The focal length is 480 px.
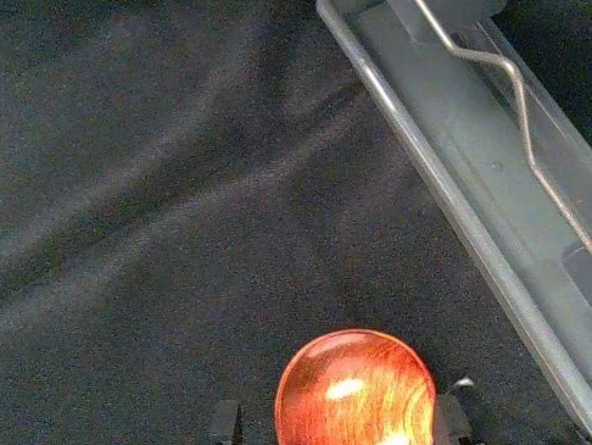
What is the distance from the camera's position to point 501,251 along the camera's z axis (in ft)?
0.671

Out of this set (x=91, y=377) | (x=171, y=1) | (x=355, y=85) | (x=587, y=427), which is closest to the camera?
(x=587, y=427)

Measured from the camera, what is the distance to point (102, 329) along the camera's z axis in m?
0.218

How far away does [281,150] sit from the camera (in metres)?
0.233

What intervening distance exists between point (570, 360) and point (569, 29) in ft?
0.513

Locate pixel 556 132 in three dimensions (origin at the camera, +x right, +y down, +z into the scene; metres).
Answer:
(0.116, -0.040, 0.211)

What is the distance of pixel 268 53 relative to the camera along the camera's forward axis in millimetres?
246

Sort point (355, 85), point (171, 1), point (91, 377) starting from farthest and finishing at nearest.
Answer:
1. point (171, 1)
2. point (355, 85)
3. point (91, 377)

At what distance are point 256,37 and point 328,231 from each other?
10.9cm

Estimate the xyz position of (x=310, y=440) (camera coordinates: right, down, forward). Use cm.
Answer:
(0.6, 8.7, 18.9)

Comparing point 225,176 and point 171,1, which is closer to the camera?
point 225,176

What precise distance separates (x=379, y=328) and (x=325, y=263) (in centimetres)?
3.7

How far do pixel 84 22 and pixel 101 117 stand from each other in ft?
0.190

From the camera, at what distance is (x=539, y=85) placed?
8.50 inches

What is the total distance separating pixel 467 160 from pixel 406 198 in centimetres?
3.1

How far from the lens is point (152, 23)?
258 mm

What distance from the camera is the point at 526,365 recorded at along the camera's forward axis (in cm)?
20.0

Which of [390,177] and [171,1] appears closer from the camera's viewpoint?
[390,177]

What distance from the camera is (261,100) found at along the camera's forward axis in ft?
0.788

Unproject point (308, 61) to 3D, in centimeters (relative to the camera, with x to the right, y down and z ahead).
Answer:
(0.7, -8.0, 24.2)

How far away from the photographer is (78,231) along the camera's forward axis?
0.760 feet

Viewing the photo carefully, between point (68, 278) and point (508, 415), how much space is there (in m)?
0.206
